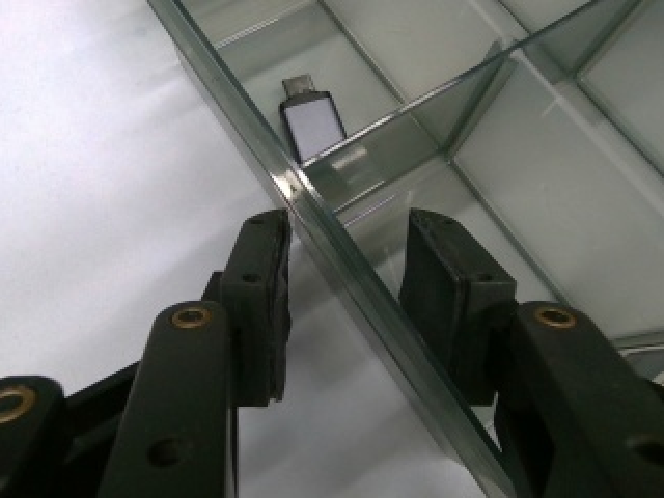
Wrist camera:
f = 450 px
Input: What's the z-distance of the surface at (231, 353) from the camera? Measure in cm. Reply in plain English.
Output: Maybe 6.2 centimeters.
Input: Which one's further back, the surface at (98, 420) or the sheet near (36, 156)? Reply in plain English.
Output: Looks like the sheet near (36, 156).
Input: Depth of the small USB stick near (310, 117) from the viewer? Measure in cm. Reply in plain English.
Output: 11.5 centimeters, roughly.
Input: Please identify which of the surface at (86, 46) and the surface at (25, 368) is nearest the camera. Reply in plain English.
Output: Looks like the surface at (25, 368).
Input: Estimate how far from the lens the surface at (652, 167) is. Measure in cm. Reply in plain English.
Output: 12.7 centimeters.
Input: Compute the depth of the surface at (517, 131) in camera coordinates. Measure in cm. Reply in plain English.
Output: Looks like 9.5 centimeters.
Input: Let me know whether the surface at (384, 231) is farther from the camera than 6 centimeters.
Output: Yes.
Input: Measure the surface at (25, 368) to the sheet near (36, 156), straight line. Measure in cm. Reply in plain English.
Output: Straight line: 5.5 centimeters.
